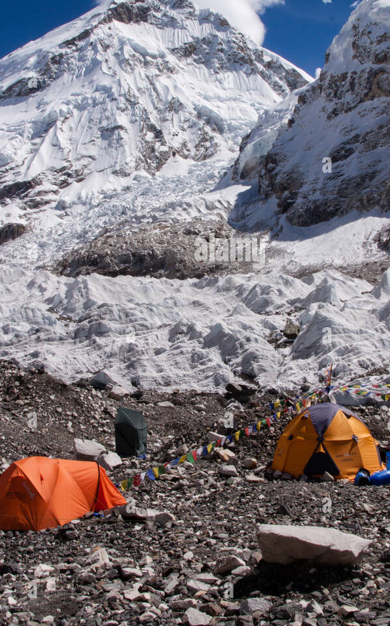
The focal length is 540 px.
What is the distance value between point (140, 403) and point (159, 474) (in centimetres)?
605

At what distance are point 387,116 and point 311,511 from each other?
67422 mm

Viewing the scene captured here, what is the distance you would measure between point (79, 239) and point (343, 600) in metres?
68.5

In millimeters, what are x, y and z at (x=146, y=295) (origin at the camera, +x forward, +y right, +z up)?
(27047, -2381, 894)

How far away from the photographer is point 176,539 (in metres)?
7.95

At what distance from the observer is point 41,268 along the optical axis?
6541 cm

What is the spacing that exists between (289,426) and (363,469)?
1.65 m

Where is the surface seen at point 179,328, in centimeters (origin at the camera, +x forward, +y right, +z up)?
(2221, -60, -62)

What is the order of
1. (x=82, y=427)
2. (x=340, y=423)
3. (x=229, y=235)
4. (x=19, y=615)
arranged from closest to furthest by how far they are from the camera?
(x=19, y=615), (x=340, y=423), (x=82, y=427), (x=229, y=235)

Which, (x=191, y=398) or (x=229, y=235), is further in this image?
(x=229, y=235)

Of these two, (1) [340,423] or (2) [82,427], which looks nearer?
(1) [340,423]

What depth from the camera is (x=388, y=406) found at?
14238 millimetres

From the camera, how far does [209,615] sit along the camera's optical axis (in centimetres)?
542

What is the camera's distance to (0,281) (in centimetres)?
5212

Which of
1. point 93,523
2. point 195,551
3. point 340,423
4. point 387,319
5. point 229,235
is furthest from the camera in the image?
point 229,235

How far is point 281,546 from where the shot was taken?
5966mm

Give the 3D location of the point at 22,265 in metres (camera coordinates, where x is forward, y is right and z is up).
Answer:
(68.59, -21.25, 5.99)

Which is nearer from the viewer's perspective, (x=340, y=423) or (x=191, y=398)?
(x=340, y=423)

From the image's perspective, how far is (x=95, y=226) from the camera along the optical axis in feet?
238

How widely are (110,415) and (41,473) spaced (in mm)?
7311

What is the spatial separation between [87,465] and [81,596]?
3.35m

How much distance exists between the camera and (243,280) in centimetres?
2865

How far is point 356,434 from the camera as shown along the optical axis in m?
10.7
